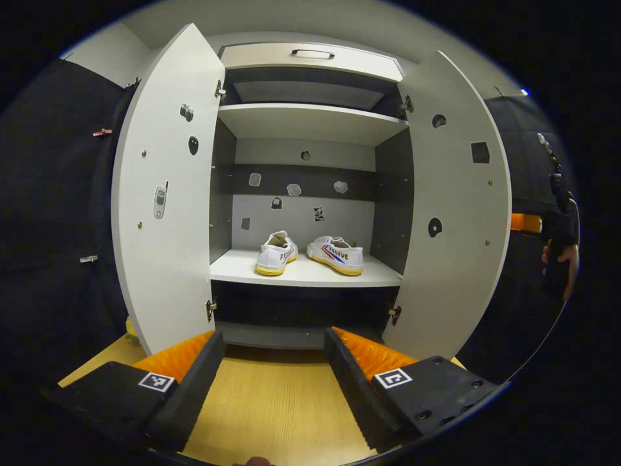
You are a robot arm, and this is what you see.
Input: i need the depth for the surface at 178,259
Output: 10.8 in
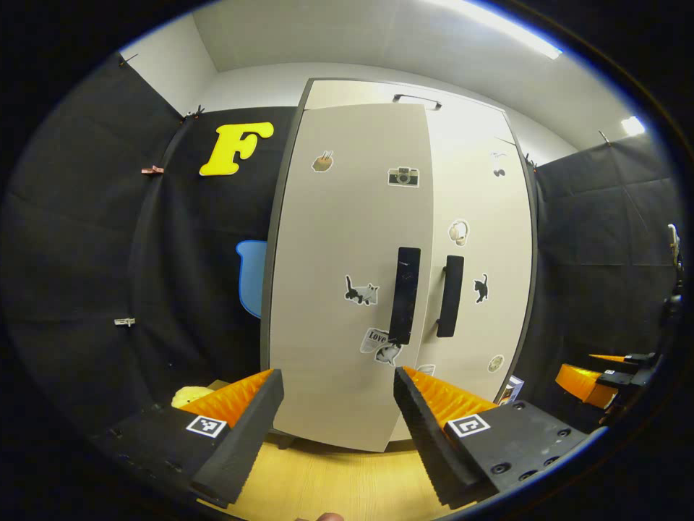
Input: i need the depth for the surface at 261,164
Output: 31.3 in
